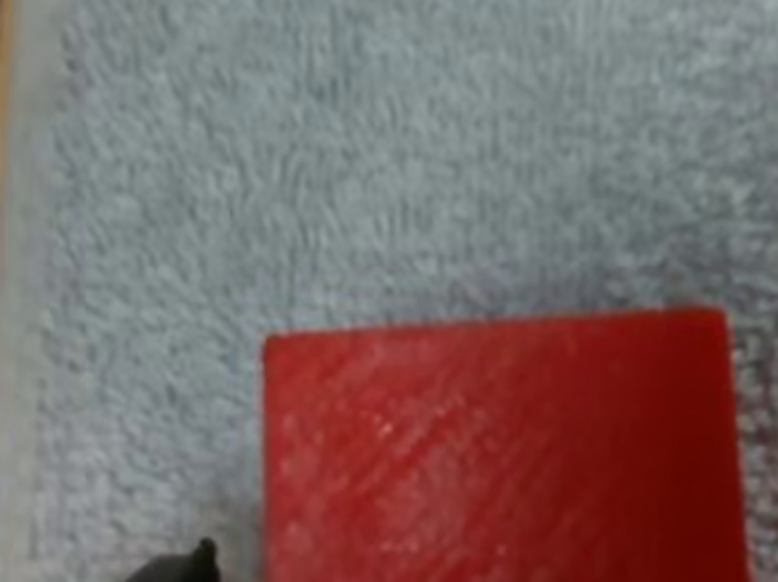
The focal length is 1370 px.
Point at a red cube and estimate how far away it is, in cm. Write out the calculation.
Location: (499, 533)
Edge pixels: (263, 551), (746, 539)
Size in pixels = √((746 − 263)² + (551 − 539)²) = 483 px
Real size ≈ 3.9 cm
Depth = focal length × real size ÷ size in pixels = 1370 × 3.9 ÷ 483 = 11.1 cm
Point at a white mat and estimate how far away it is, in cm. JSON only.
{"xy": [702, 30], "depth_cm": 15.8}
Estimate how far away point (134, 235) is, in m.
0.158
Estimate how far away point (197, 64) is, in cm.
16.1
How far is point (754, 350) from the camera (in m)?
0.152
